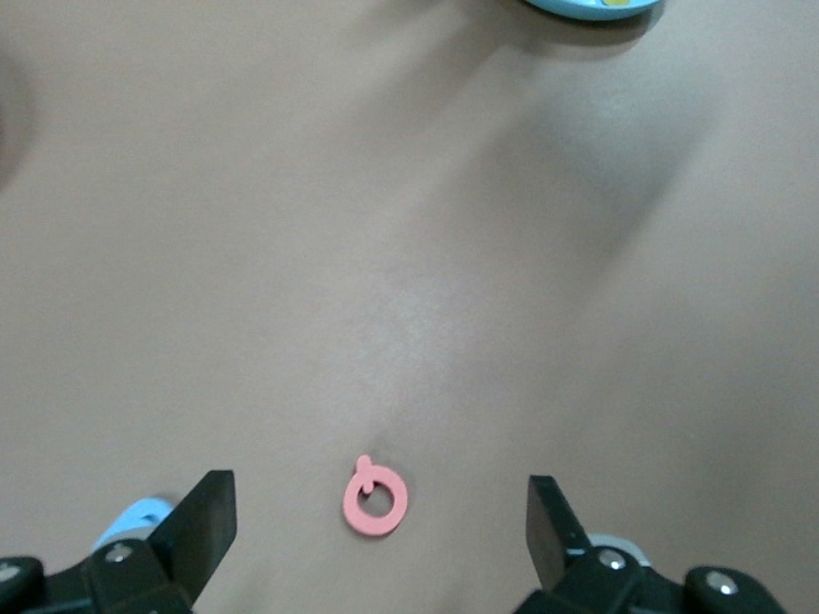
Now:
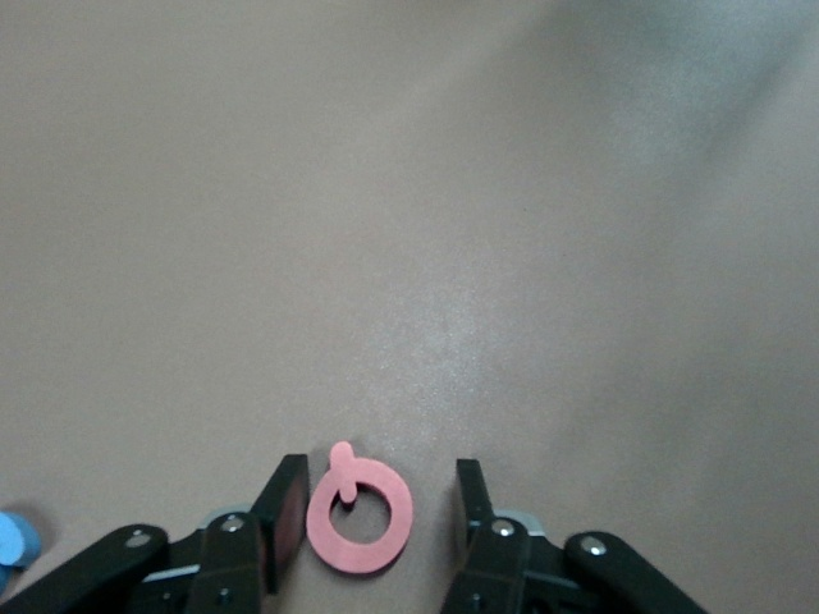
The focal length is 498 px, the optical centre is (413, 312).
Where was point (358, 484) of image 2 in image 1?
[374, 481]
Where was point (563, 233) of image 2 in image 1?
[512, 308]
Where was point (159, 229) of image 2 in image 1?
[228, 297]
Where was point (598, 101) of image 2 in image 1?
[543, 202]
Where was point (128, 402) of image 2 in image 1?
[219, 424]
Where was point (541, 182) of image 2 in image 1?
[499, 268]
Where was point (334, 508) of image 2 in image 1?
[359, 496]
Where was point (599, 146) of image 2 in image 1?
[542, 240]
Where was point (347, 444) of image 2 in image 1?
[367, 457]
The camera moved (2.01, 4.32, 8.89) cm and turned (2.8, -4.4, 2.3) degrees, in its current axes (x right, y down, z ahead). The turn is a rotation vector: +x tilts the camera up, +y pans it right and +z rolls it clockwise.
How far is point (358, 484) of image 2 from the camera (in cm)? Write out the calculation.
Same point in image 1: (374, 481)
Lens distortion: small
Corrected for the turn = (374, 481) rotated by (-2.8, 4.4, -2.3) degrees = (419, 509)
Disparity in x = 419 - 358 = 61 px
Pixels from centre = 419 - 413 = 6 px
Depth = (focal length * move right - pixels from centre * move ahead) / disparity = (498 * 2.01 - 6 * 8.89) / 61 = (1000.98 - 53.34) / 61 = 947.64 / 61 = 15.5 cm
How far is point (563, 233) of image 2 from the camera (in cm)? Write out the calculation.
Same point in image 1: (512, 308)
Lens distortion: small
Corrected for the turn = (512, 308) rotated by (-2.8, 4.4, -2.3) degrees = (553, 328)
Disparity in y = 328 - 233 = 95 px
Pixels from centre = 328 - 312 = 16 px
Depth = (focal length * move down - pixels from centre * move ahead) / disparity = (498 * 4.32 - 16 * 8.89) / 95 = (2151.36 - 142.24) / 95 = 2009.12 / 95 = 21.1 cm
